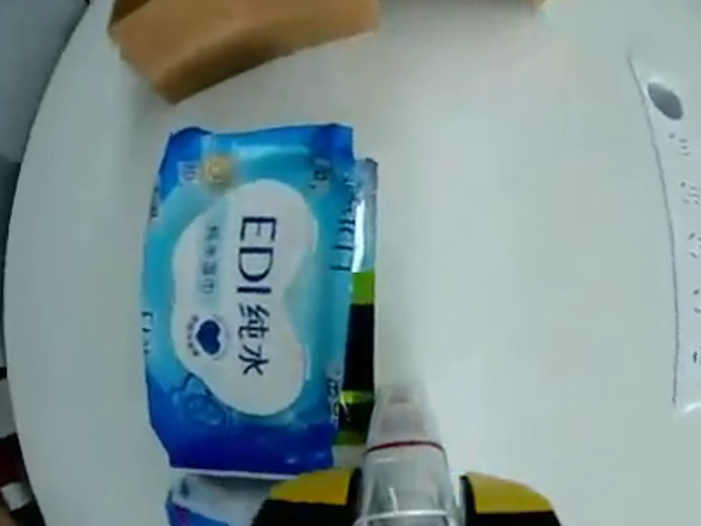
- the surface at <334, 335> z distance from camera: 15.8 cm
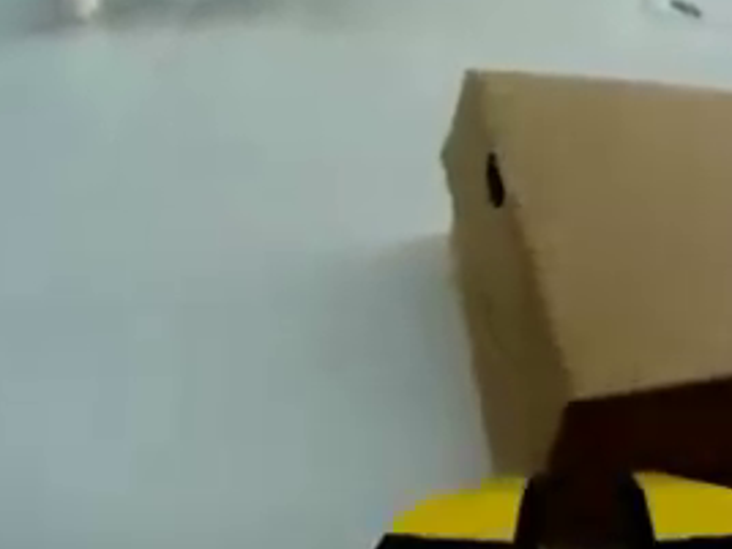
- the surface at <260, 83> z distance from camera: 37.7 cm
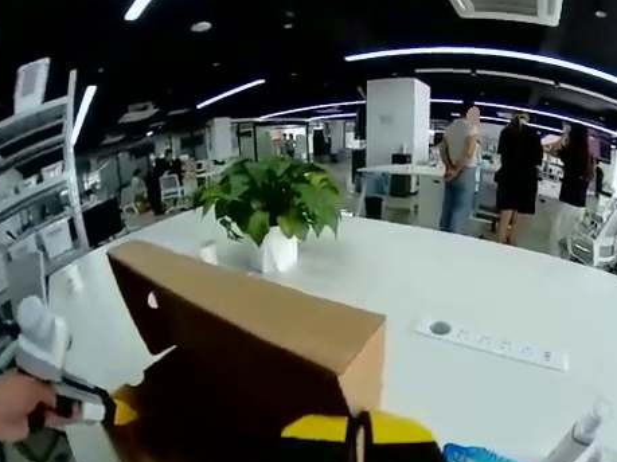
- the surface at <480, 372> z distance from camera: 32.8 cm
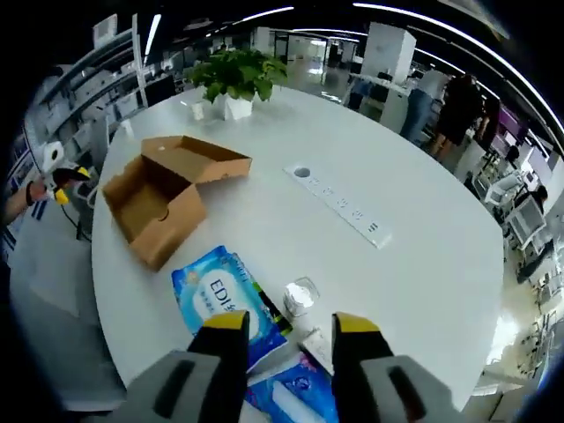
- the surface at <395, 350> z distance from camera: 21.8 cm
